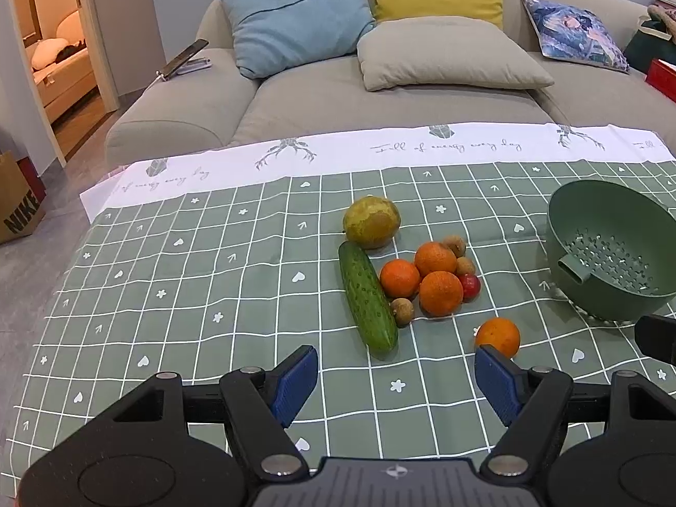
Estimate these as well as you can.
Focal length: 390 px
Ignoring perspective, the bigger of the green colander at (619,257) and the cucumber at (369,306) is the green colander.
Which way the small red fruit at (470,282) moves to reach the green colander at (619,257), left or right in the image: right.
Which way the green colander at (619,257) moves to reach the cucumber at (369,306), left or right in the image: left.
